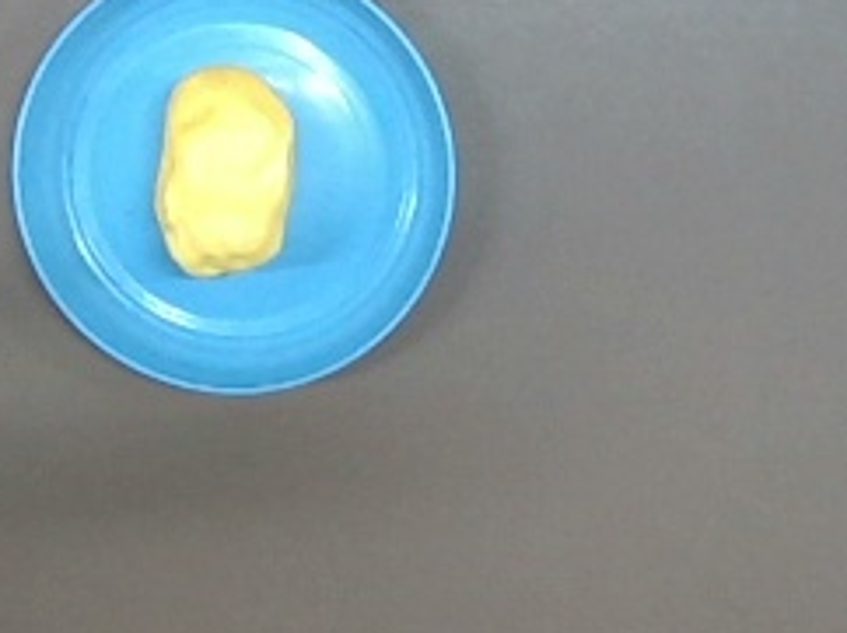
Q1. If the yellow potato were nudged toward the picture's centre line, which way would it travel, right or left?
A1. right

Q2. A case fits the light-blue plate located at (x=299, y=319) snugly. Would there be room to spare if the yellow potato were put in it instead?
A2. yes

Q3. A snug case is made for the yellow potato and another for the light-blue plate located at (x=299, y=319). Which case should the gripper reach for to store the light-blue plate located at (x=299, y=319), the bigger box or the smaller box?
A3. the bigger box

